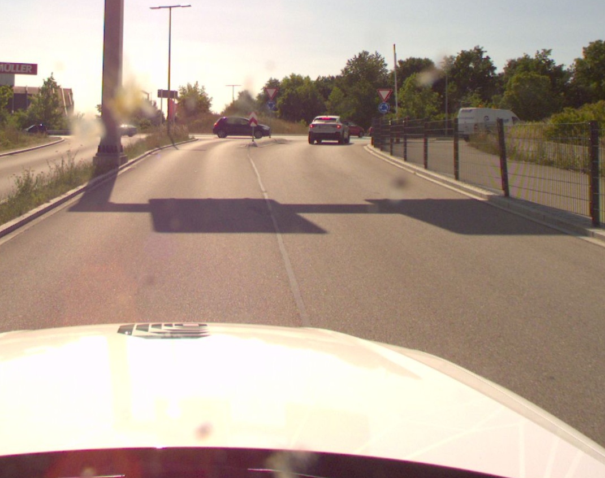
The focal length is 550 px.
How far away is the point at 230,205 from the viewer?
942cm

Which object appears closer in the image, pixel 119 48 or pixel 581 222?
pixel 581 222

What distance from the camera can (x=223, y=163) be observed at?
1727cm

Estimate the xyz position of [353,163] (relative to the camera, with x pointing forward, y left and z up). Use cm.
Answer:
(1774, -143, 230)

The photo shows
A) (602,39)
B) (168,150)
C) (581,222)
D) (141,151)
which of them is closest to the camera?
(581,222)

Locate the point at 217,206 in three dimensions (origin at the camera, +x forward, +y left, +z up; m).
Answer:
(9.32, 1.45, 0.50)

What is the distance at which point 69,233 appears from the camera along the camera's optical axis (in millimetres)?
6937

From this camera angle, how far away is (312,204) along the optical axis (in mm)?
9864

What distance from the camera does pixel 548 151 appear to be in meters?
20.1

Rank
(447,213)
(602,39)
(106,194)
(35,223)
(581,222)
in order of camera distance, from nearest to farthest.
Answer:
(35,223), (581,222), (447,213), (106,194), (602,39)

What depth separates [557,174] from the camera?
1664cm

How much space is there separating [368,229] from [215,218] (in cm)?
215

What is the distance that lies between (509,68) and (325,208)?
85646 mm

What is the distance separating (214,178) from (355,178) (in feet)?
10.9

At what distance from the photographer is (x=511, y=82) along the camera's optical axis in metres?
74.8

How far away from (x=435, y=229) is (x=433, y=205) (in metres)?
2.18

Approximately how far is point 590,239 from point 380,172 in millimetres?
7847

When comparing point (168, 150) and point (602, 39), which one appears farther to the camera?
point (602, 39)

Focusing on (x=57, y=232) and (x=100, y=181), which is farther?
(x=100, y=181)

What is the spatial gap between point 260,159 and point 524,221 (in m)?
11.3

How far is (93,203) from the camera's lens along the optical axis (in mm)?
9193

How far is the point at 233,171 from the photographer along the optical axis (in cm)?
1482

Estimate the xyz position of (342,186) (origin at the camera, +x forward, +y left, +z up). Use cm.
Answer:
(1231, -76, 112)
